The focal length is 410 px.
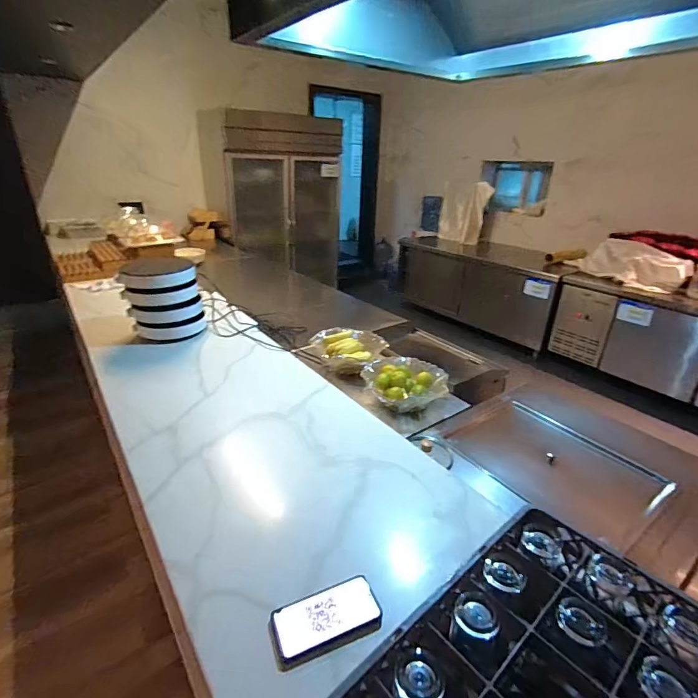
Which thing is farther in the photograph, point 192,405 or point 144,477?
point 192,405

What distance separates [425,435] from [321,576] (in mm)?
602

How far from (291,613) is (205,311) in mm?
1364

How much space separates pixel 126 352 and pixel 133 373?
0.246 metres

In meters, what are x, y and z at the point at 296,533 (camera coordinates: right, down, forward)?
(-0.100, 0.353, 0.777)

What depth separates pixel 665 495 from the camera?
109.8 centimetres

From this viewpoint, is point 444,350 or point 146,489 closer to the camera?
point 146,489

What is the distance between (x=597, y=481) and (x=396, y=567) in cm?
73.7

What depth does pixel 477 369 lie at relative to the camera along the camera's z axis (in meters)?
1.734

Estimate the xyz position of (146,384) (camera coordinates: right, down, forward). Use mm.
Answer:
(-654, 114, 1311)

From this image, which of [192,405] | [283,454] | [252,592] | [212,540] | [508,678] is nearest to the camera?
[508,678]

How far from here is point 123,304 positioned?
158.6 cm

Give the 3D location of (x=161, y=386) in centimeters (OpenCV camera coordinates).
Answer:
(-60.0, 12.0, 129.5)

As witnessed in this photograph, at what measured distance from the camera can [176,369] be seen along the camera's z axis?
143.7 cm

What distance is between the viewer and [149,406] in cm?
116.5

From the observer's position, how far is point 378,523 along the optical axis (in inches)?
31.65

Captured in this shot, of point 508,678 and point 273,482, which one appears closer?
point 508,678

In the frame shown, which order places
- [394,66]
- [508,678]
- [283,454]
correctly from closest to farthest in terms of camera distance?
[508,678]
[283,454]
[394,66]

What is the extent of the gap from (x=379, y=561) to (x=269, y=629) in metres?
0.214

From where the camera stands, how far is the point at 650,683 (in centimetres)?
45.2

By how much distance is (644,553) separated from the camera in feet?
3.246

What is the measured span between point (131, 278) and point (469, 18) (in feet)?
5.570

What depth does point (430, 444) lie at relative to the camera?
117.3cm
